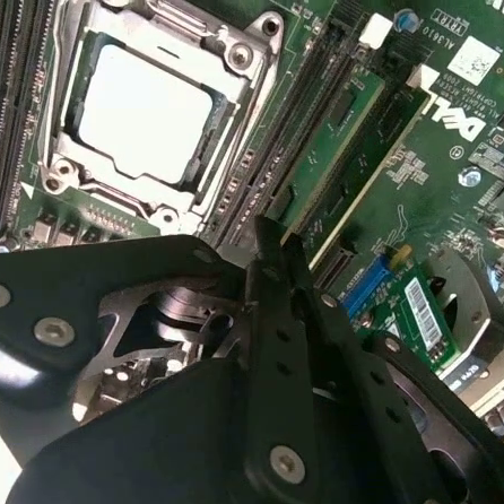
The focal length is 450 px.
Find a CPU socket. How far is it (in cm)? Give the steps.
Location: (168, 85)
Edge pixels: (69, 74), (248, 132)
Apparent size = √((248 − 69)² + (132 − 74)²) = 188 px
Physical size ≈ 6.9 cm
Depth = focal length × physical size ÷ apparent size = 450 × 6.9 ÷ 188 = 16.5 cm
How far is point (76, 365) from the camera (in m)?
0.071
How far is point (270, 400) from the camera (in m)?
0.076
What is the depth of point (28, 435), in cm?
6.9
